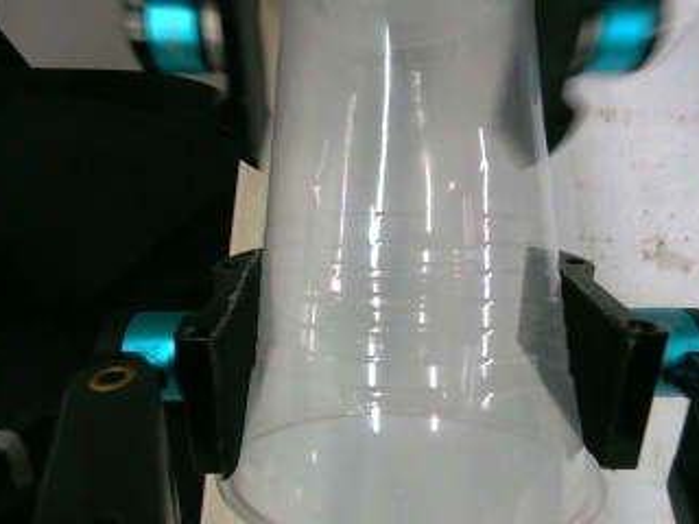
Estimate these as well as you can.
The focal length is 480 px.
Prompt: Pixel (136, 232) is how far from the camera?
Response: approximately 0.353 meters

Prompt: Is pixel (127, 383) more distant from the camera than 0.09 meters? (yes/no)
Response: no

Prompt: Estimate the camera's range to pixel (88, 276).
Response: approximately 0.353 meters

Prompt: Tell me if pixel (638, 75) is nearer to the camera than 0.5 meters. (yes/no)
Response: yes

